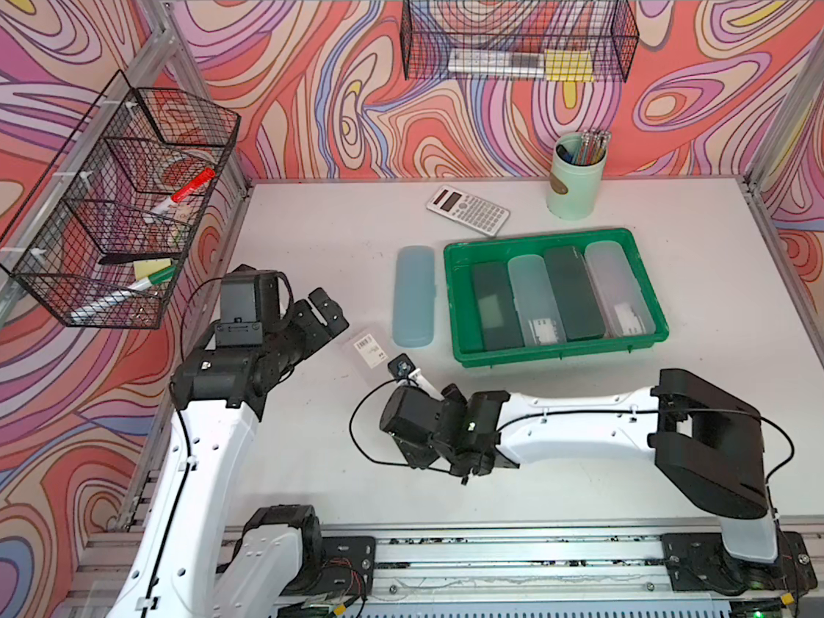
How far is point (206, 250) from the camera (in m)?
1.12
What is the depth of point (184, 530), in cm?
42.0
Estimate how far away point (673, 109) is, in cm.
114.0
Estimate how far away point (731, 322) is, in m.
1.00
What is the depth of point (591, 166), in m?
1.06
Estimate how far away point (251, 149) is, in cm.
119.5
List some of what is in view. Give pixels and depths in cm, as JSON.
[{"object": "clear box in basket", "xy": [518, 62], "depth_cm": 83.7}, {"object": "pale green pen cup", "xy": [574, 191], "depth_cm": 109.9}, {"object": "pens in cup", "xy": [593, 144], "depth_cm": 106.2}, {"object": "white calculator", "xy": [483, 216], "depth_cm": 115.0}, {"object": "aluminium base rail", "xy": [551, 592], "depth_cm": 73.7}]
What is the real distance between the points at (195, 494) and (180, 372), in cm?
12.1
